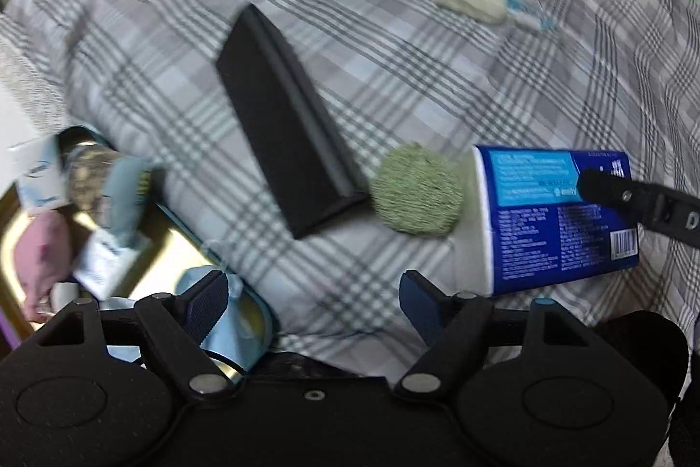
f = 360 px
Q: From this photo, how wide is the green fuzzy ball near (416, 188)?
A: 60 mm
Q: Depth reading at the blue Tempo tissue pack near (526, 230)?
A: 198 mm
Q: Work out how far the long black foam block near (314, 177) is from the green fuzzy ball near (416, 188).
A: 64 mm
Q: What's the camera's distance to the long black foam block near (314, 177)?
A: 218 mm
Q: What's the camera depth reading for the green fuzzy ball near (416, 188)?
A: 219 mm
